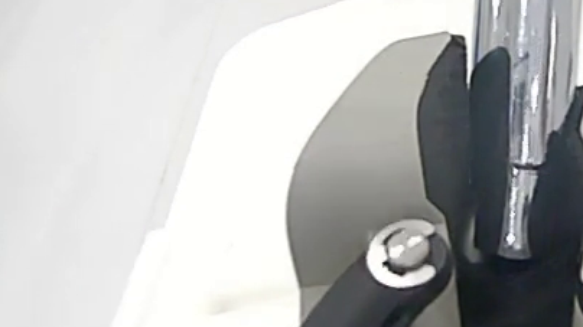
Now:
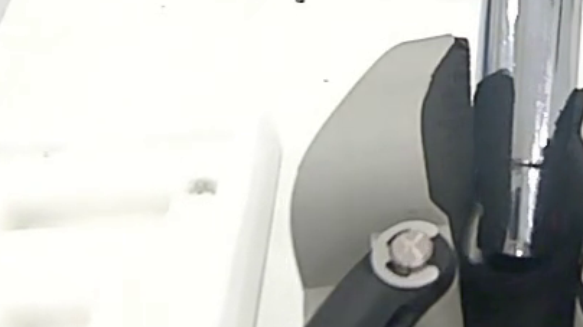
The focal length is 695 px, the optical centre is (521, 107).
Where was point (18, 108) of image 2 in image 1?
[213, 205]
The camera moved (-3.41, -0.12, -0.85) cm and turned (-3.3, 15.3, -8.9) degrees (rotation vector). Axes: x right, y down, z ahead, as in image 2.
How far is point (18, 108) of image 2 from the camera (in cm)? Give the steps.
Same point in image 1: (213, 205)
Lens distortion: too large to triangulate
Depth by eye ~ 47.0 cm
